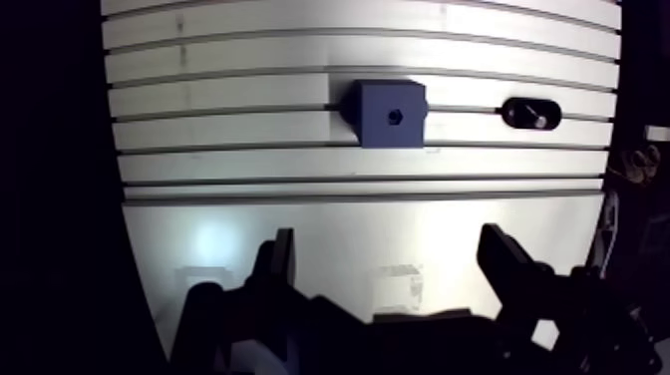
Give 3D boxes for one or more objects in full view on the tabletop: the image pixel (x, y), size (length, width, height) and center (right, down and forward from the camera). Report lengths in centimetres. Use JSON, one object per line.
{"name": "blue cube block", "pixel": [381, 113], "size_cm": [9.4, 7.9, 7.0], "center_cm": [5.7, -9.5, 46.1]}
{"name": "black oval object", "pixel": [519, 113], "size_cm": [9.8, 4.3, 3.4], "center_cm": [28.8, -10.5, 48.9]}

